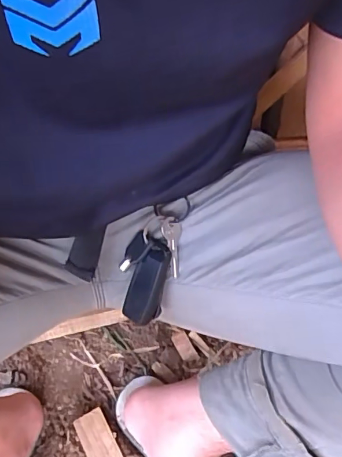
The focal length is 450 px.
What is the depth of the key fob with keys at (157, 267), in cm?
38.8
